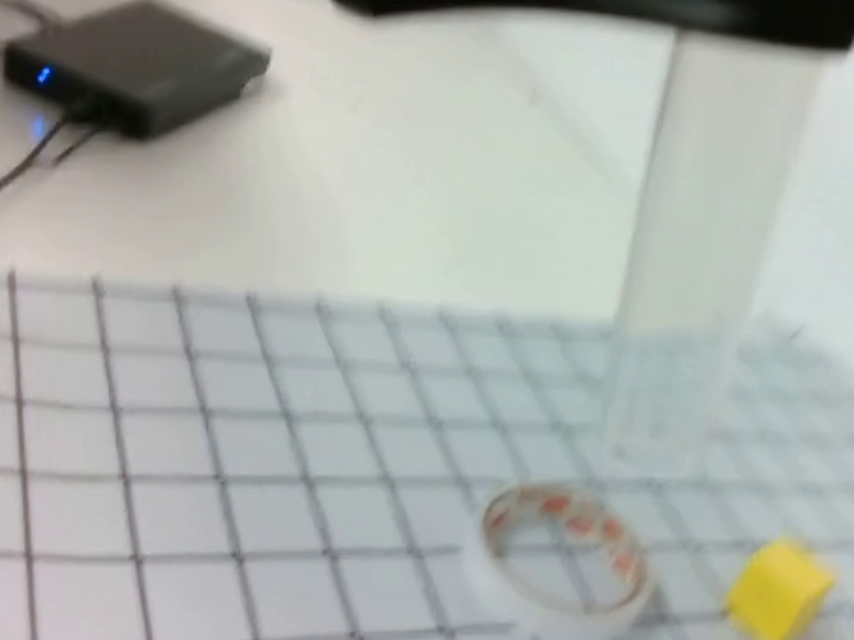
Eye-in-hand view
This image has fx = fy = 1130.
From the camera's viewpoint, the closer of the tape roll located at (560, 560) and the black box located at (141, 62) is the tape roll.
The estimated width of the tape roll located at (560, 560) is 85 mm.
